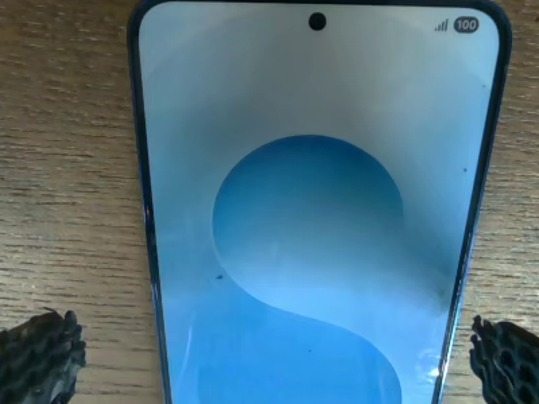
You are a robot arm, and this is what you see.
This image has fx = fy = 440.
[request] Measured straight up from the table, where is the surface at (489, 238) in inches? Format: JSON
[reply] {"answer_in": 0.0}
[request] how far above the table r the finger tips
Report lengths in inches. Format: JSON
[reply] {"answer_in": 1.0}
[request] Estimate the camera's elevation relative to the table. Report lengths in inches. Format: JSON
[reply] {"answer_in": 4.0}
